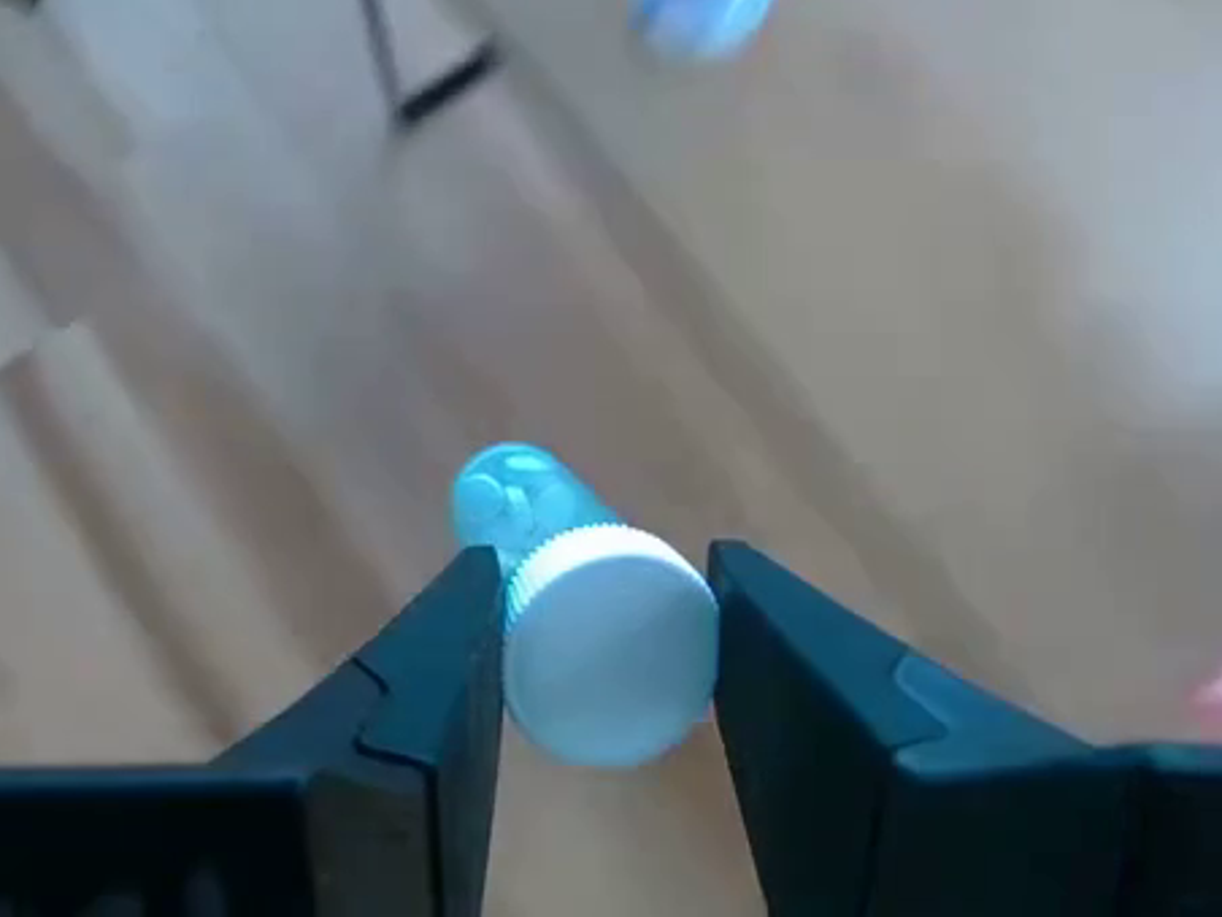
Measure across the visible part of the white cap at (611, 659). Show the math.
Actual size ≈ 2.7 cm
Edge pixels: (611, 526), (611, 766)
Size in pixels = 766 - 526 = 240 px
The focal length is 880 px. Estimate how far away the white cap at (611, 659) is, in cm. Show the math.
Distance = focal length * actual size / size in pixels = 880 * 2.7 / 240 = 9.9 cm
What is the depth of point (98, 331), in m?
0.341
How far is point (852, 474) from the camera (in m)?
0.339
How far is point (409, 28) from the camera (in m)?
0.360
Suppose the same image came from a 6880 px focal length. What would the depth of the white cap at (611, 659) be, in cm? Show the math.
Distance = focal length * actual size / size in pixels = 6880 * 2.7 / 240 = 77.4 cm
